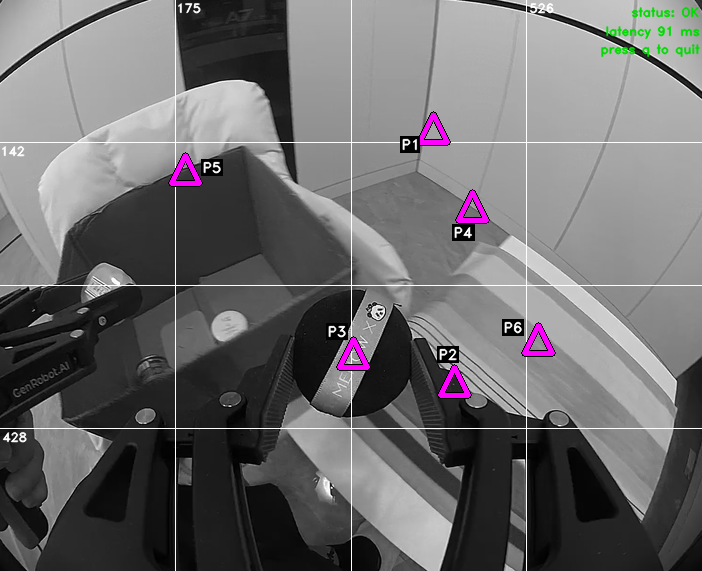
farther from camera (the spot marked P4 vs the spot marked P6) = spot marked P4
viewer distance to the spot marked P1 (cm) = 131.5
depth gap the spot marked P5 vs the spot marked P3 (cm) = 21.8
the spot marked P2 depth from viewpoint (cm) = 8.8
